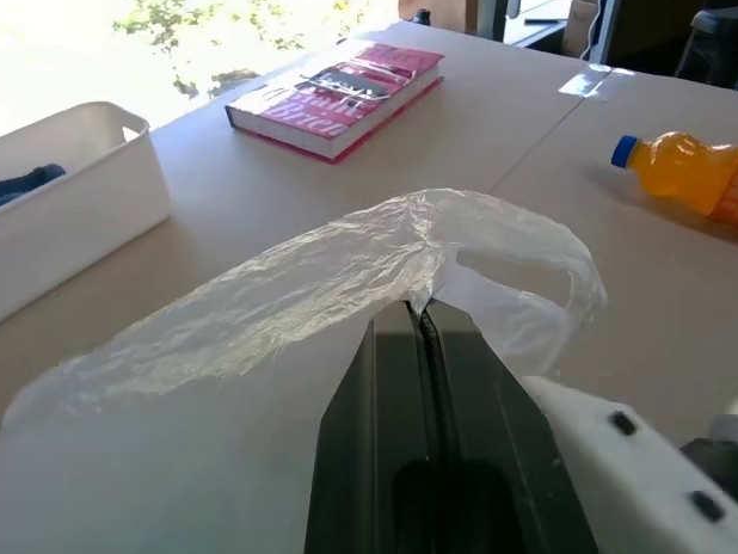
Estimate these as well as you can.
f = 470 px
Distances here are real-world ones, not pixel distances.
Point x=215, y=129 lies at a distance from point x=712, y=244 of about 53.5 cm.
Checking point x=565, y=97 against point x=139, y=146, the one with less depth is point x=139, y=146.
In this image, point x=712, y=244 is behind point x=492, y=380 by roughly 30.5 cm.
Taking point x=12, y=174 as the reference, point x=215, y=129 is farther away by 17.5 cm.
Along the camera's viewing axis, point x=703, y=530 is 7.9 cm out.
